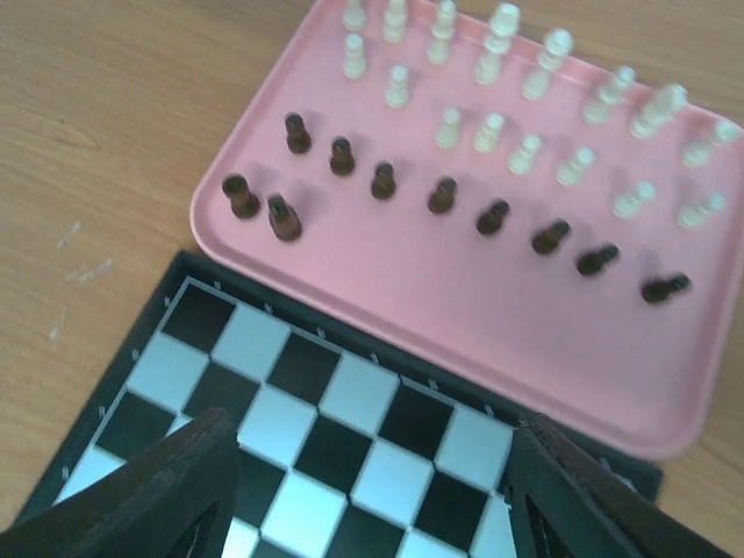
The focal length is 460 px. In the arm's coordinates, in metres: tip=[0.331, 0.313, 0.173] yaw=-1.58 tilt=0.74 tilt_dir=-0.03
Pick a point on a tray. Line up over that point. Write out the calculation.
Tray: pixel (488, 314)
Spot straight below the gripper: (373, 424)
Error right in the picture ~ 0.065 m
Error up in the picture ~ 0.061 m
Picture right, in the arm's axes = (cos(yaw), sin(yaw)) = (cos(-1.58), sin(-1.58)) = (-0.009, -1.000)
Picture up, in the arm's axes = (-sin(yaw), cos(yaw)) = (1.000, -0.009)
Move = error right * picture right + error up * picture up = 0.065 * (-0.009, -1.000) + 0.061 * (1.000, -0.009) = (0.060, -0.066) m
Goal = tip + move = (0.331, 0.313) + (0.060, -0.066) = (0.391, 0.247) m
Length of the move = sqrt(0.060**2 + (-0.066)**2) = 0.089 m
Lined up already (within 0.02 m)? 0.089 >= 0.02, so no
